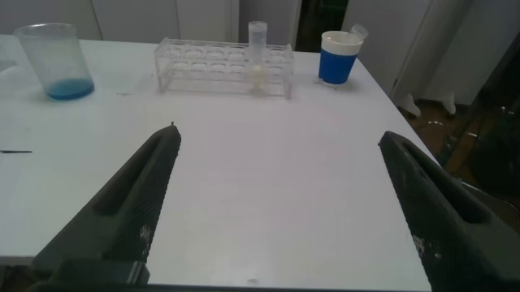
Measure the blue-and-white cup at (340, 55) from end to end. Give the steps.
Actual size ~ 10.1 cm
Edge pixels: (338, 84), (343, 31)
Size in the image = sqrt((343 - 338)**2 + (84 - 31)**2) = 53 px
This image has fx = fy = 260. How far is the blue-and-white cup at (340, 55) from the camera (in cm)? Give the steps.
Distance = focal length * actual size / size in the image = 260 * 10.1 / 53 = 49.5 cm
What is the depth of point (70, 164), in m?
0.332
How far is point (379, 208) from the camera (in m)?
0.308
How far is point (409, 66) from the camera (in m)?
1.551
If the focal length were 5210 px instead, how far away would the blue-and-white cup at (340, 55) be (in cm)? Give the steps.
Distance = focal length * actual size / size in the image = 5210 * 10.1 / 53 = 992.8 cm
